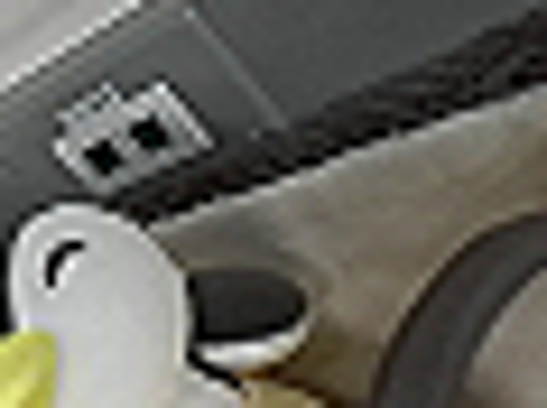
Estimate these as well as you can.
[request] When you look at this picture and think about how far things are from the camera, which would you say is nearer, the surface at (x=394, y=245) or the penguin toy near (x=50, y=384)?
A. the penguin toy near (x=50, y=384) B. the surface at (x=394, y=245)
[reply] A
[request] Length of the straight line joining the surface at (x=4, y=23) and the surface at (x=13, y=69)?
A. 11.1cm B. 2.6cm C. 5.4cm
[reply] B
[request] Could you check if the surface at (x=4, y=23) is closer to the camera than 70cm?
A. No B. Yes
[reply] B
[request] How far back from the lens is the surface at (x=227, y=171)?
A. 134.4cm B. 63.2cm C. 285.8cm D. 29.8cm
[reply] D
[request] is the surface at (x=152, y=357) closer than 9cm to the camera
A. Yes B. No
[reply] B
